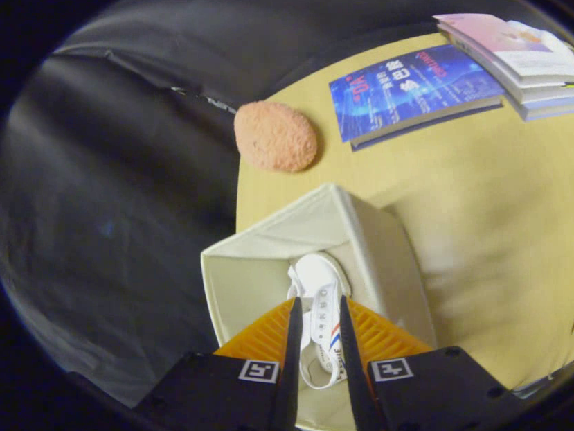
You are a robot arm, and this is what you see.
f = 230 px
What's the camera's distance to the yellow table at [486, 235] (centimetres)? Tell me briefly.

It's about 19.0 cm away.

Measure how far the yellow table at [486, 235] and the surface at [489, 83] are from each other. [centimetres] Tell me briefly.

I get 24.6 cm.

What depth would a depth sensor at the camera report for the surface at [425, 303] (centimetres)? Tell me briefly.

About 21.6 cm from the camera.

